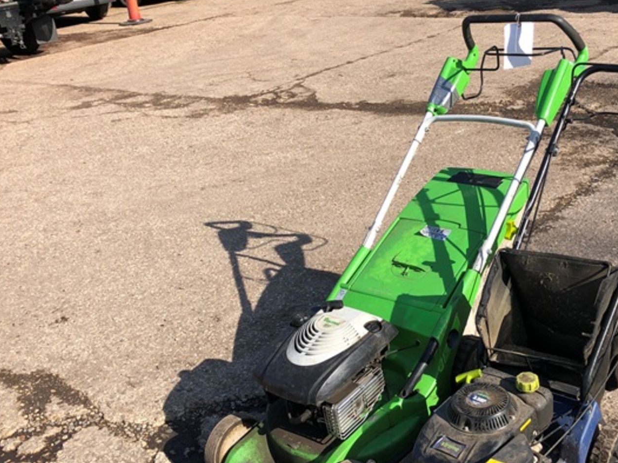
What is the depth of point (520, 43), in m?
3.95
